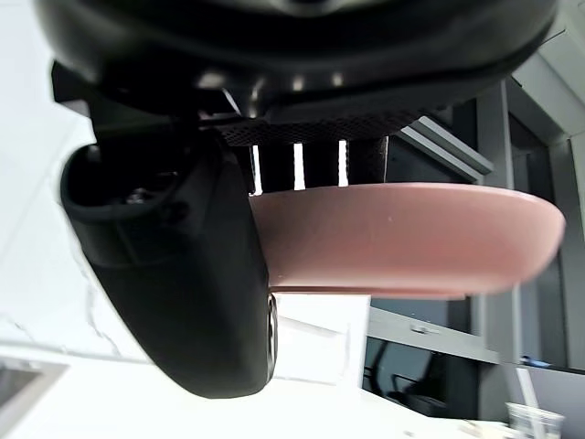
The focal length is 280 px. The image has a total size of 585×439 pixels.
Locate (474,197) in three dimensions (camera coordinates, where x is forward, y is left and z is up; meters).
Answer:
(0.079, -0.050, 0.007)

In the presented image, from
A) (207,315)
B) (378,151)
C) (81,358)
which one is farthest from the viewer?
(81,358)

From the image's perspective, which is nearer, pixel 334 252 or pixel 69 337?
pixel 334 252

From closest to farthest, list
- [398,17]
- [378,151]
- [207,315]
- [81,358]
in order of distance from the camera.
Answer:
[398,17]
[207,315]
[378,151]
[81,358]

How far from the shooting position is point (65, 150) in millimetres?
589

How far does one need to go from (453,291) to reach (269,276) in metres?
0.061

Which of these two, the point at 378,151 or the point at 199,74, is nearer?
the point at 199,74

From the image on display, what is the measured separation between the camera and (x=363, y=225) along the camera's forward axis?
0.082 m

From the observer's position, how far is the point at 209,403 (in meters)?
0.455

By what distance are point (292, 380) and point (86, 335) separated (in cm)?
48.6

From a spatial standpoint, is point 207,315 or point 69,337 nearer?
point 207,315

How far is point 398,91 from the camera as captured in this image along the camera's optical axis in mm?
54

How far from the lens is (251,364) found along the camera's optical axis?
0.078 m

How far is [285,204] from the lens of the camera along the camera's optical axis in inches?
3.36

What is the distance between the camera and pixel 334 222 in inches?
3.28

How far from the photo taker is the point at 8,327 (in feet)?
1.615

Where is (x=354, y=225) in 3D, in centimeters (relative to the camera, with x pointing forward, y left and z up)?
(8.3, -1.7, -0.1)

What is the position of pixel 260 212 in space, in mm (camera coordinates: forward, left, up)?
(86, 12, 3)

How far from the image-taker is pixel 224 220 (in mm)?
59

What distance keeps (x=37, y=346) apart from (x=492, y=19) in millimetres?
743

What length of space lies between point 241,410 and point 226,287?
1.664 ft
